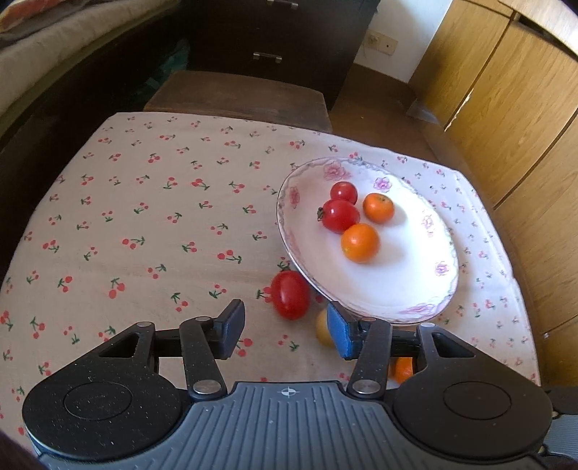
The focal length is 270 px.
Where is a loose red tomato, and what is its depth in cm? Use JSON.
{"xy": [289, 294], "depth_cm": 18.6}
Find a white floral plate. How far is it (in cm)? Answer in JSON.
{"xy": [389, 289], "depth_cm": 22.7}
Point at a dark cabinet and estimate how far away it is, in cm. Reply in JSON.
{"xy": [274, 39], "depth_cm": 66.2}
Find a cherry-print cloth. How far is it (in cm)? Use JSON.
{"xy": [143, 217], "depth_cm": 21.1}
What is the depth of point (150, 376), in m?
0.06
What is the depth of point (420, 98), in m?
1.03
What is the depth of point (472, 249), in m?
0.30
